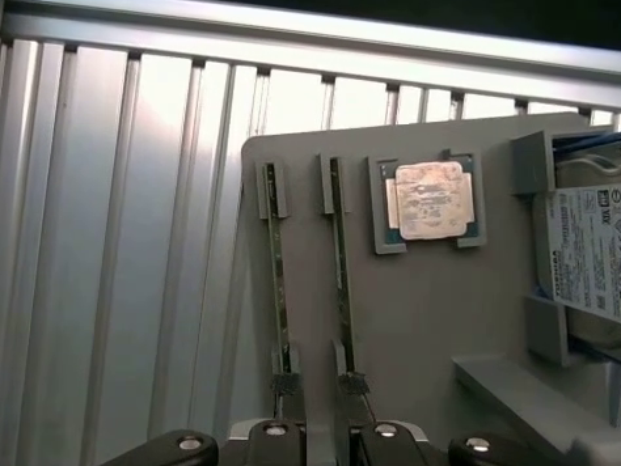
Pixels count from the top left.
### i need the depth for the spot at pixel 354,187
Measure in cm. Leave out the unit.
30.6

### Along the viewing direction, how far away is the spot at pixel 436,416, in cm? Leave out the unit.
31.5

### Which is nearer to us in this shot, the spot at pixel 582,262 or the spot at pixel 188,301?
spot at pixel 582,262

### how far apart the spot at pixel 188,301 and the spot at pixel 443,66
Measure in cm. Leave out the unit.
21.3

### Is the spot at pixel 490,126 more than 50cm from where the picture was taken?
No

